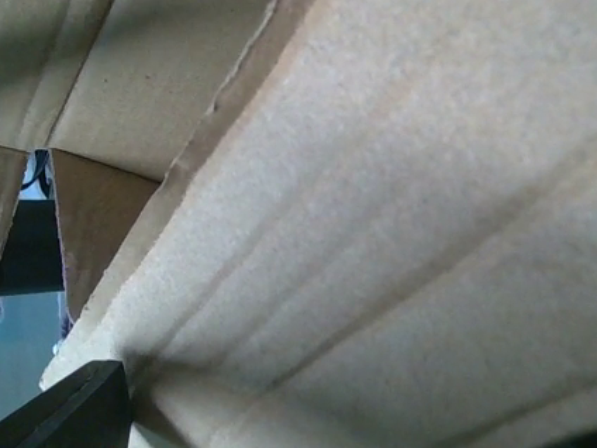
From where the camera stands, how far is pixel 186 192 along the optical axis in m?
0.079

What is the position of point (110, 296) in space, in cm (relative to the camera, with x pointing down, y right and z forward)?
(1.3, -3.4, 10.0)

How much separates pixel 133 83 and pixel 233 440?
0.102 m

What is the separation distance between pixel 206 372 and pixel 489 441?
4.2cm

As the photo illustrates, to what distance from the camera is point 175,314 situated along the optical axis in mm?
86

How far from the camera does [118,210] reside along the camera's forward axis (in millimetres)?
164

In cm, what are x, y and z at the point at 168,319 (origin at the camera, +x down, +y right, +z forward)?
(1.5, -2.1, 8.8)

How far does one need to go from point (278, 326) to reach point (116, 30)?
3.98 inches

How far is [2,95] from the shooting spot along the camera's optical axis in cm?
14.4

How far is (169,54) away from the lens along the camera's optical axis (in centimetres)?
14.3

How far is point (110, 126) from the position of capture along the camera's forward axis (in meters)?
0.157

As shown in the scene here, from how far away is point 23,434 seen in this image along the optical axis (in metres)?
0.069

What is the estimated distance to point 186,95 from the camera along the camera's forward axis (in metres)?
0.151

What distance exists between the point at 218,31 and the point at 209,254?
8.2cm

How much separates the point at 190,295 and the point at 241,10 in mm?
83

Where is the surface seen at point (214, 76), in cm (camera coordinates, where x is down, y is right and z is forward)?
(-4.0, -2.3, 14.7)

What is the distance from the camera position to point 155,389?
94 millimetres

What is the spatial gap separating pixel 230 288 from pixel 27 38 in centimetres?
10.0
